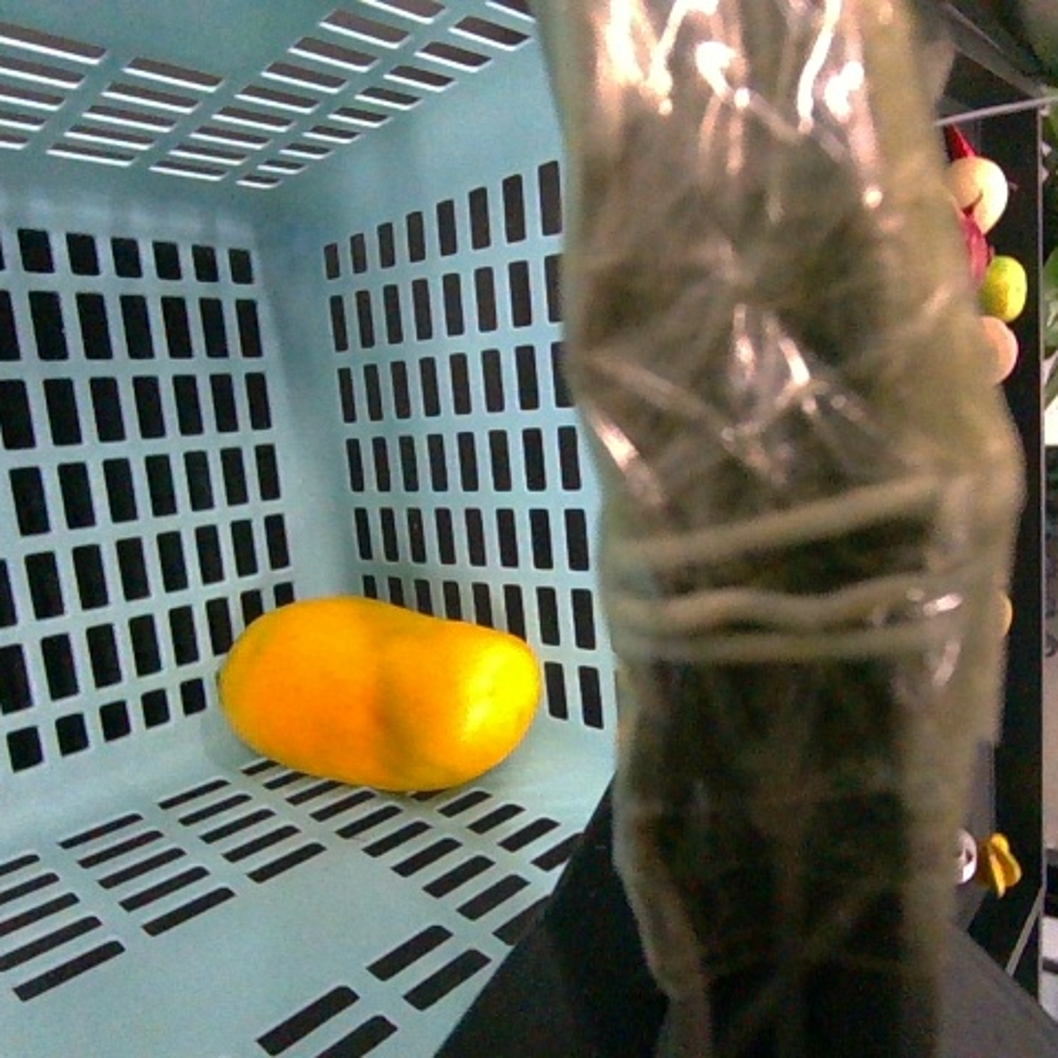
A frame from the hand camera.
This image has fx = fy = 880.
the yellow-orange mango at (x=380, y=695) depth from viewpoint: 29.5 centimetres
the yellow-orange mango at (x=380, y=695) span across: 6.3 centimetres
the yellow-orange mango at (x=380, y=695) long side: 11.4 centimetres
